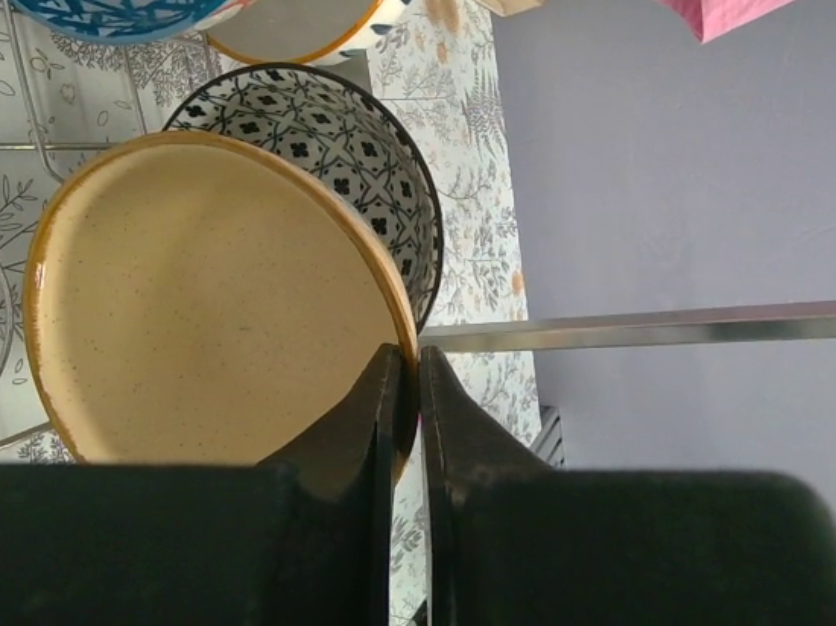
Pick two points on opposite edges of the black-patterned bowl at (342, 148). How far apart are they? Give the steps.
Actual size: about 10.3 cm
Edge pixels: (222, 75), (443, 252)
Size in pixels = sqrt((443 - 222)^2 + (252 - 75)^2) = 283 px
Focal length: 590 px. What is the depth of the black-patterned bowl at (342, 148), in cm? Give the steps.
Depth = focal length * actual size / size in pixels = 590 * 10.3 / 283 = 21.5 cm
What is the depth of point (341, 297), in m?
0.15
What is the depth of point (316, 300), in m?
0.15
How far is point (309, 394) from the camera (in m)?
0.16
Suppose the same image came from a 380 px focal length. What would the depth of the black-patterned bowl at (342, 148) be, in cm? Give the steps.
Depth = focal length * actual size / size in pixels = 380 * 10.3 / 283 = 13.8 cm
